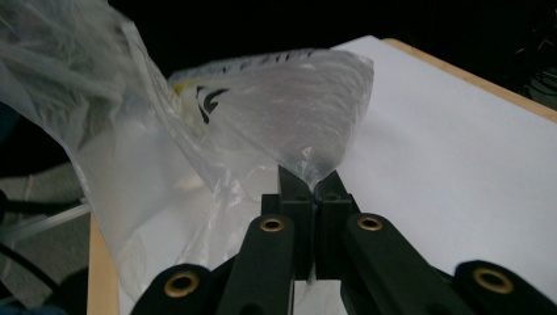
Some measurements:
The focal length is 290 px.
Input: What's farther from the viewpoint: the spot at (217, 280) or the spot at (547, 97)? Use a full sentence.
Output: As for the spot at (217, 280) and the spot at (547, 97), the farther away is the spot at (547, 97).
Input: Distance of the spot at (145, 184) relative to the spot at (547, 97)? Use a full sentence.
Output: A straight line from the spot at (547, 97) to the spot at (145, 184) would be 178.0 cm long.
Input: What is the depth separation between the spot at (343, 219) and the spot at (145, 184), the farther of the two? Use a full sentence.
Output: The spot at (145, 184) is more remote from the camera than the spot at (343, 219) by 24.2 cm.
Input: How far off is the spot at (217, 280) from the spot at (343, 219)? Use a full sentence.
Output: The distance of the spot at (343, 219) from the spot at (217, 280) is about 3.8 cm.
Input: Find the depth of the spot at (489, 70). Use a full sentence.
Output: The range from the camera to the spot at (489, 70) is 138.9 cm.
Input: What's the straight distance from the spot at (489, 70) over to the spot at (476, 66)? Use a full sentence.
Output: A straight line from the spot at (489, 70) to the spot at (476, 66) would be 6.1 cm long.
